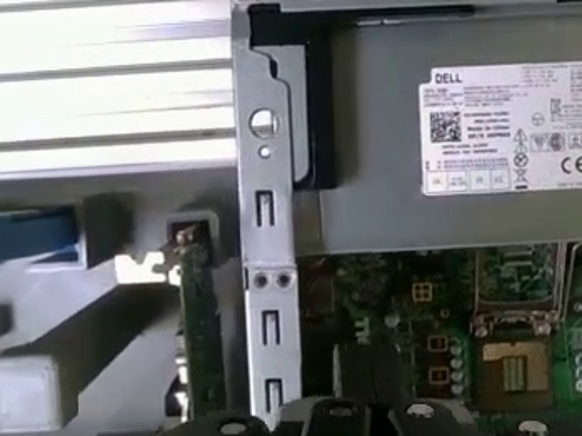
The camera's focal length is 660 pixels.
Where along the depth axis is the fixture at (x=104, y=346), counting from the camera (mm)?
310 mm
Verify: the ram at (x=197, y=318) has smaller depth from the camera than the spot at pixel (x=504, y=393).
Yes
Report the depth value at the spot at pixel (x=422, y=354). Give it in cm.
36.9 cm
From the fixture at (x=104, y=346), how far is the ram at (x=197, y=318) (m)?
0.044 m
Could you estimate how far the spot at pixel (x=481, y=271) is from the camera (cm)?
36.0 cm
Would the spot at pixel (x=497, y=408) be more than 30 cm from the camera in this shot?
Yes
